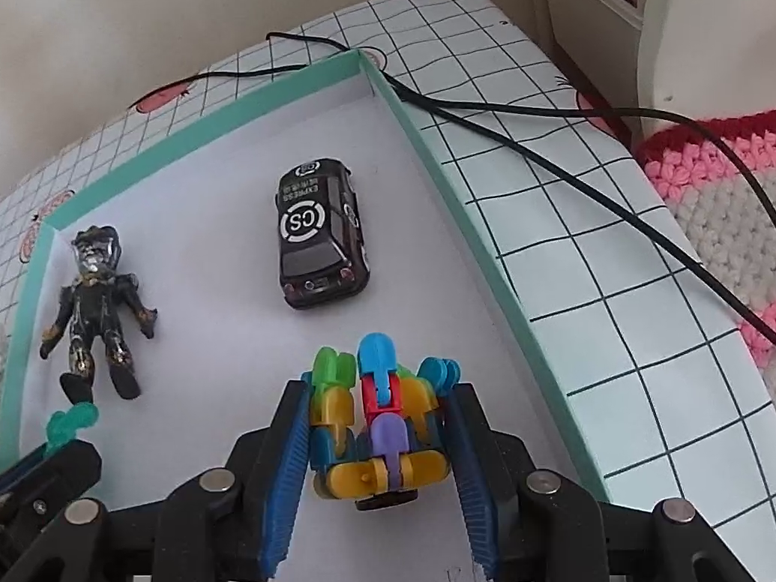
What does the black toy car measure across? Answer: Around 3.2 cm, I'd say.
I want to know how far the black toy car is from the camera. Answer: The depth is 17.1 cm.
